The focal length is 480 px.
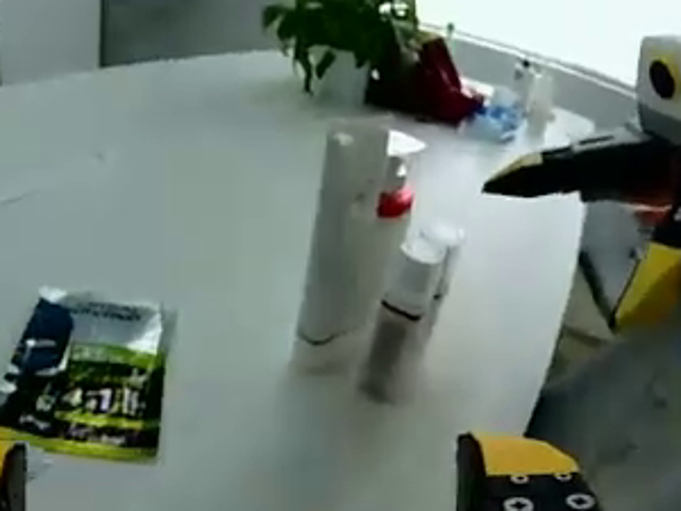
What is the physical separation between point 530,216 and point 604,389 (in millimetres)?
421

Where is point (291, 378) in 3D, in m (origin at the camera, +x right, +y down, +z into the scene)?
(-0.034, 0.090, 0.345)

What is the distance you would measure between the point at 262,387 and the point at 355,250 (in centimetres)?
11.8

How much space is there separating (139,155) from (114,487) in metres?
0.516

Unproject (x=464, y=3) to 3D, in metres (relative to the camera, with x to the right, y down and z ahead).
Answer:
(0.700, -1.268, 2.198)

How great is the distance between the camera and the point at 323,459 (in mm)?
288

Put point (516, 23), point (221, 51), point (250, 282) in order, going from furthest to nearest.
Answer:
point (221, 51) → point (516, 23) → point (250, 282)

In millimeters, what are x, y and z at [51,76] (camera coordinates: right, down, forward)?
(-1743, -1106, 2409)

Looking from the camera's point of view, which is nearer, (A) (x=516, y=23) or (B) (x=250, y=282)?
(B) (x=250, y=282)

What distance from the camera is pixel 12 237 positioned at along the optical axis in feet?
1.341

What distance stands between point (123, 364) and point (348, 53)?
87.3cm

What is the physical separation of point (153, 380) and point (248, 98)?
31.51 inches

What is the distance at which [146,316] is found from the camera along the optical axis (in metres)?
0.362

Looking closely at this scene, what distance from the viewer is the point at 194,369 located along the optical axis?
13.03 inches

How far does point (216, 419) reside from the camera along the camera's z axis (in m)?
0.298

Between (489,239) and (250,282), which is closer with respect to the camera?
(250,282)

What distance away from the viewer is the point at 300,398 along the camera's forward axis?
12.96 inches

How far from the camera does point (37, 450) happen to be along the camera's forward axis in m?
0.235

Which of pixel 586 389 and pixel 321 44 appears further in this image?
pixel 321 44

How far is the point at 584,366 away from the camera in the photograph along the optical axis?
355mm

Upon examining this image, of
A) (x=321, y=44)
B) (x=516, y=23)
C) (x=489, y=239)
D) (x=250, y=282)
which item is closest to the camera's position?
(x=250, y=282)

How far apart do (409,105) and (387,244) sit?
868mm

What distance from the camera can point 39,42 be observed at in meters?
2.232
